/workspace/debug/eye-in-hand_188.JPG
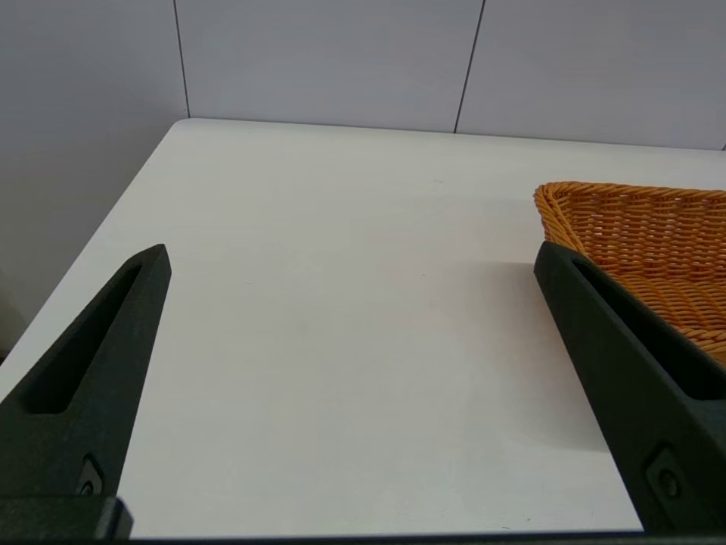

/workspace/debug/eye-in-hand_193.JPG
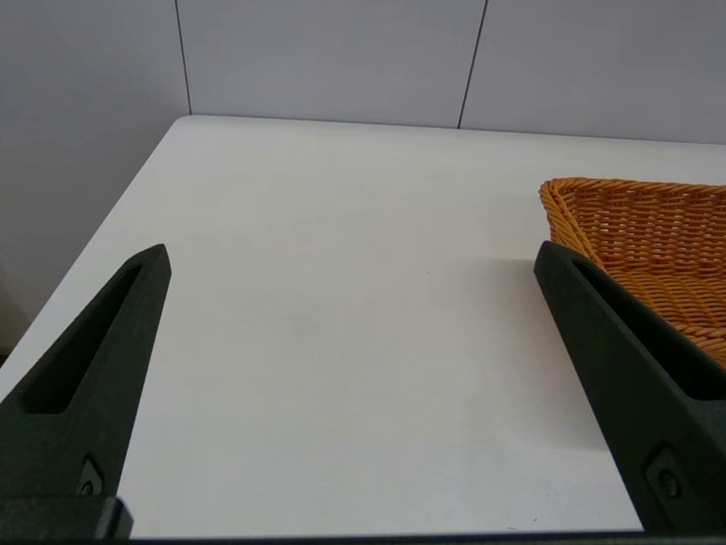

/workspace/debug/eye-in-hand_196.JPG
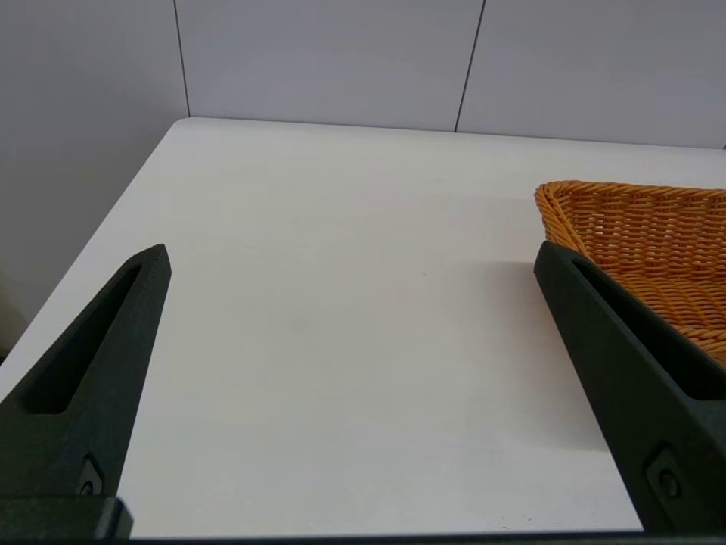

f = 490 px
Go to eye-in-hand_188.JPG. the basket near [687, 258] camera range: 48.3 centimeters.
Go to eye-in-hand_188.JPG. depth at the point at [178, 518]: 27.0 centimeters.
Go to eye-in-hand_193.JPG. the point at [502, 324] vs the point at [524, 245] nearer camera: The point at [502, 324].
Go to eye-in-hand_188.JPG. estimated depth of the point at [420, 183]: 61.9 centimeters.
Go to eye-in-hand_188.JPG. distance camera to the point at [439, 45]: 67.8 centimeters.
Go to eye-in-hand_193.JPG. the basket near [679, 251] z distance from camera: 47.5 centimeters.
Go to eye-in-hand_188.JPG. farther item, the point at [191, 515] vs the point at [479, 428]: The point at [479, 428].
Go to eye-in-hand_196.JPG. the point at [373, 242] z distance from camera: 50.4 centimeters.
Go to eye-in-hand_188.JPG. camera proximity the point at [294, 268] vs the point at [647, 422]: The point at [647, 422].
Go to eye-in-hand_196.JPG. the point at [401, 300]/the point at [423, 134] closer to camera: The point at [401, 300].
